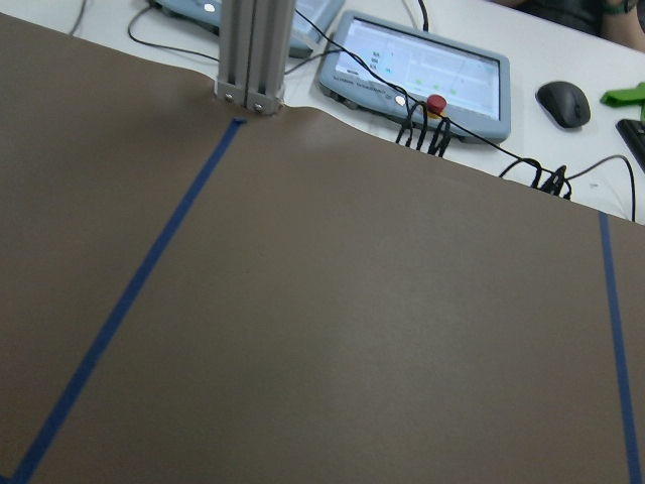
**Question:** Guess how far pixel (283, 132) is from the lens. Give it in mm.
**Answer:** approx. 481 millimeters

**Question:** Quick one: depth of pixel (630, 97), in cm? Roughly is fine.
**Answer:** approx. 84 centimeters

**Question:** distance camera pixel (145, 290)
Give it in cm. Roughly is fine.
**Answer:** approx. 35 centimeters

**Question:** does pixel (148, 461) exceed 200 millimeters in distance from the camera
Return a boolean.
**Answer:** true

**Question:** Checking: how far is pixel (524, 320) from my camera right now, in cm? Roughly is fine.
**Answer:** approx. 40 centimeters

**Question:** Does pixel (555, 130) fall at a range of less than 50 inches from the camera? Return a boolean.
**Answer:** true

